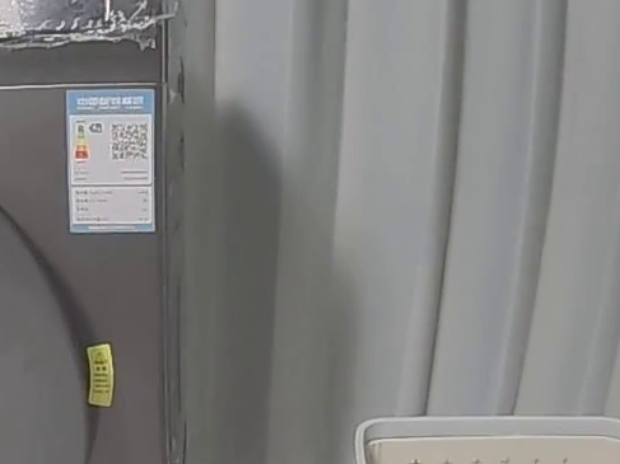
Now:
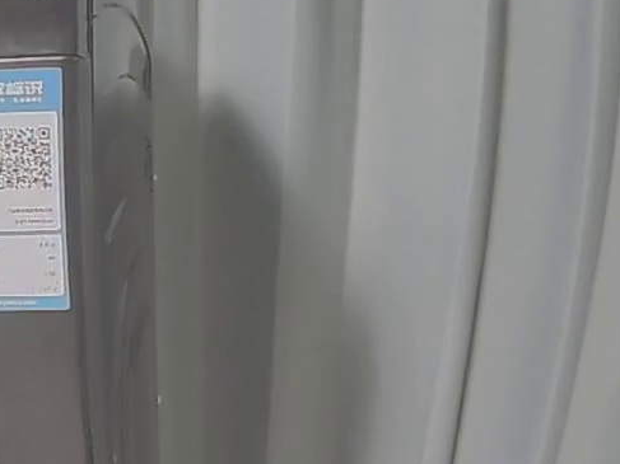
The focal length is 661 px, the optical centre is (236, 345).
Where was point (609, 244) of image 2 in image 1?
[555, 220]
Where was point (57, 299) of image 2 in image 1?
[148, 226]
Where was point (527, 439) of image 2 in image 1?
[488, 383]
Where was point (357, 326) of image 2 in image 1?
[344, 287]
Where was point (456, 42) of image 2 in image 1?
[421, 56]
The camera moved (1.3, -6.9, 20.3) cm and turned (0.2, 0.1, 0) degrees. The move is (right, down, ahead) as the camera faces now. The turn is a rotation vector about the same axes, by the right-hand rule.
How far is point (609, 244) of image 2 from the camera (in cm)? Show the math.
In image 1: (555, 220)
Lens distortion: too large to triangulate
Estimated depth ≈ 91.4 cm
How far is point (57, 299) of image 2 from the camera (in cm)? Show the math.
In image 1: (148, 226)
Lens distortion: small
Without the rotation = (148, 226) rotated by (-0.2, -0.1, 0) degrees = (147, 228)
Parallax in x = 147 - 57 = 90 px
Pixels from centre = 147 - 236 = -89 px
Depth = (focal length · move right - pixels from centre · move ahead) / parallax = (661 · 1.3 - (-89) · 20.3) / 90 = (859.3 - (-1806.7)) / 90 = 2666 / 90 = 29.6 cm
